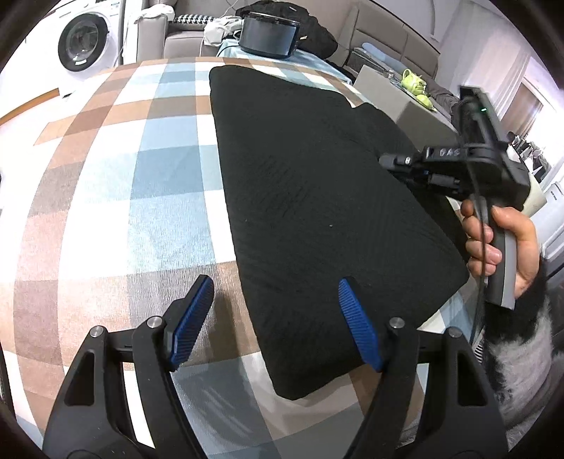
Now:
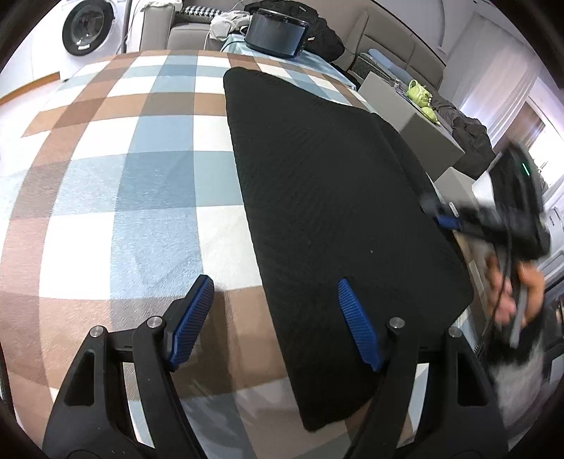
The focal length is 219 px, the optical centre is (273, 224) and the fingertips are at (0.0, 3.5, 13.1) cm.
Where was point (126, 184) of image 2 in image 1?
[139, 177]
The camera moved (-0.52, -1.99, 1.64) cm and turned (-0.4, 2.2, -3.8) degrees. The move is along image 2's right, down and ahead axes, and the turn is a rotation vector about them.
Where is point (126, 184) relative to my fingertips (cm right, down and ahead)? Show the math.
Match in image 1: (139, 177)
Lens distortion: too large to triangulate
Depth ≈ 14.6 cm
Right of the camera ≈ -11.9 cm
Down from the camera ≈ -3.2 cm
Offset = (right, down, depth) − fingertips = (-11.9, -3.2, 14.6) − (0.0, 3.5, 13.1) = (-11.9, -6.7, 1.5) cm
If I closed now, would that point be between the fingertips? no
